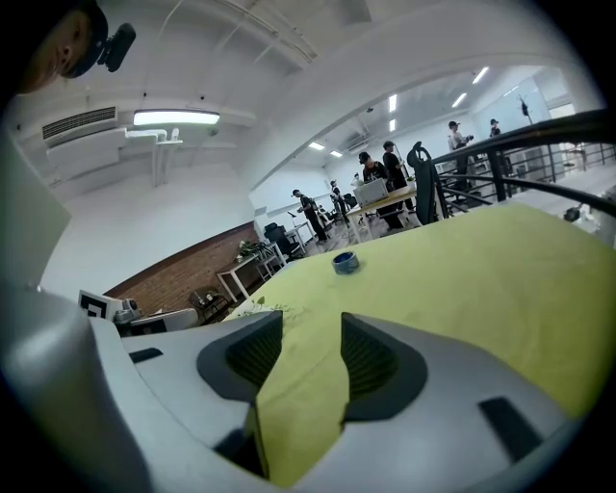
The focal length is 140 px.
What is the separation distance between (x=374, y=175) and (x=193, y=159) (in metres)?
3.574

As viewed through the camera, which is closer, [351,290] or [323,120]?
[351,290]

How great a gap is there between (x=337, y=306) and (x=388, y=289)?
130 millimetres

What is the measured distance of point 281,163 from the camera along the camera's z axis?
2645mm

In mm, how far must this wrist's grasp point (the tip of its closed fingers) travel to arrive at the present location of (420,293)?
282

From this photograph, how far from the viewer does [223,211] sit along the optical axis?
113.30 inches

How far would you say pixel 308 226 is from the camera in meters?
4.522

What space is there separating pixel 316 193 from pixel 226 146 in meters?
3.974

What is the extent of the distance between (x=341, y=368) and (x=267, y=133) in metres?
3.423

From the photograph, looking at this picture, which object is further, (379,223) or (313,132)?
(379,223)

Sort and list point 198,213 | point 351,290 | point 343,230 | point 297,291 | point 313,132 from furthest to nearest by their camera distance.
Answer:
point 343,230
point 198,213
point 313,132
point 297,291
point 351,290

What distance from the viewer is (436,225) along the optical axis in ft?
1.487

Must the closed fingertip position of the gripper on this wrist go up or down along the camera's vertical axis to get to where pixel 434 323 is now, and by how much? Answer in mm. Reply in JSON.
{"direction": "down", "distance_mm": 77}

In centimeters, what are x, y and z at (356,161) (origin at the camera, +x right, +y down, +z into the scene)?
(196.7, -337.4, 531.0)

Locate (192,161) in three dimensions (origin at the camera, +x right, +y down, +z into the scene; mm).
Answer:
(-2452, -1759, 2361)

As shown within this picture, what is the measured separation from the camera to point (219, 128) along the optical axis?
2174mm

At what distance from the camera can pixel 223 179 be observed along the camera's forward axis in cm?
300.2

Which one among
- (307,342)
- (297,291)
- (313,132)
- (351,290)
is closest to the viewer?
(307,342)

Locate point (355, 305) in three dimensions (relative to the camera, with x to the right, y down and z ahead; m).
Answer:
(0.110, 0.144, 0.314)

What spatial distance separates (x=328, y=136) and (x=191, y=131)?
4.369 meters

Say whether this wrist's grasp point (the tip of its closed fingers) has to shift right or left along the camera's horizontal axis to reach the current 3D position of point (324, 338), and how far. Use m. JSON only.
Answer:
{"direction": "right", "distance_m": 0.040}

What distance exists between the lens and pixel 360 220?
4648 millimetres

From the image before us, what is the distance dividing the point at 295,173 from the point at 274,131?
2.962 metres

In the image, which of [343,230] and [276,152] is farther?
[343,230]

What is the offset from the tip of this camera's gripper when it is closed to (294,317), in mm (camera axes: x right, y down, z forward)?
(-32, 147, 265)

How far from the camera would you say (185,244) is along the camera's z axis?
7.109ft

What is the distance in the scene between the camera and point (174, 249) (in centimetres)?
200.3
